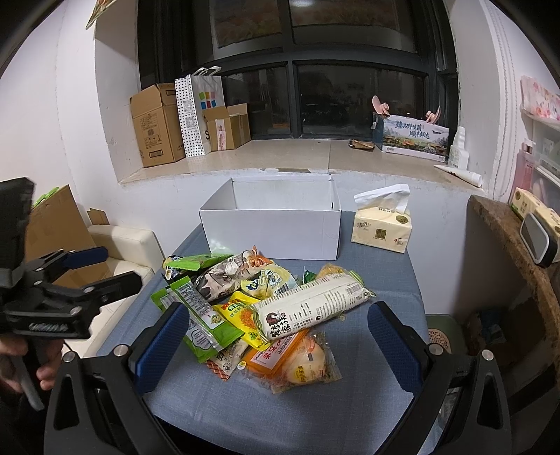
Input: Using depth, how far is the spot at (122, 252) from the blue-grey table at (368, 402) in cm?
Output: 117.3 centimeters or so.
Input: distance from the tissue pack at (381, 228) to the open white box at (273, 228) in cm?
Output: The distance is about 23.5 centimeters.
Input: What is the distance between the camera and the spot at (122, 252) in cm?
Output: I'd estimate 91.6 centimeters.
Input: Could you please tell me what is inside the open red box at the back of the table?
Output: The open box at the back of the table is actually white, and no contents can be seen in it.
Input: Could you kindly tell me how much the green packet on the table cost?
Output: Sorry, the photo can't show its price.
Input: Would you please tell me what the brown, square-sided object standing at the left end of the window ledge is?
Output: It is a cardboard box.
